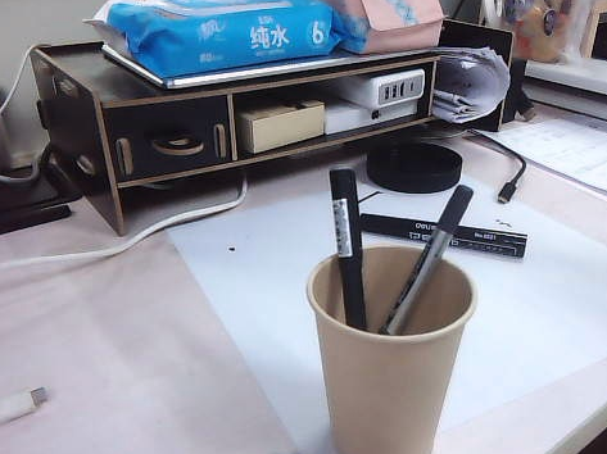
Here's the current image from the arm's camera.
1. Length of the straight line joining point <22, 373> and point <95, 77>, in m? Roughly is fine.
Approximately 0.26 metres.
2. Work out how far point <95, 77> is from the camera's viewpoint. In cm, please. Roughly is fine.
About 50 centimetres.
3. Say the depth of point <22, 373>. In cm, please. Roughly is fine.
Close to 35 centimetres.
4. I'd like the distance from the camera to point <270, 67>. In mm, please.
516 millimetres, roughly.
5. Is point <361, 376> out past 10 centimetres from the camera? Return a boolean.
True
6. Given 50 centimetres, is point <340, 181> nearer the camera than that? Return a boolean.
True
